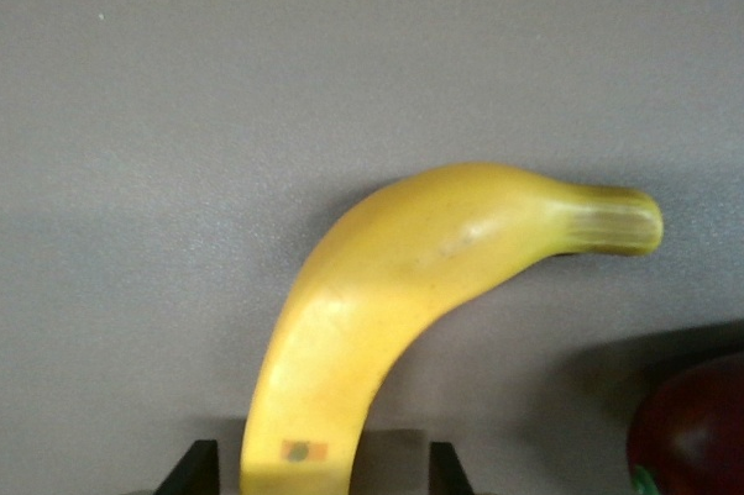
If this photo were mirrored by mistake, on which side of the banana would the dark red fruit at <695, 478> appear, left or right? left
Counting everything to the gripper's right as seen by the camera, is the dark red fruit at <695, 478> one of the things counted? yes
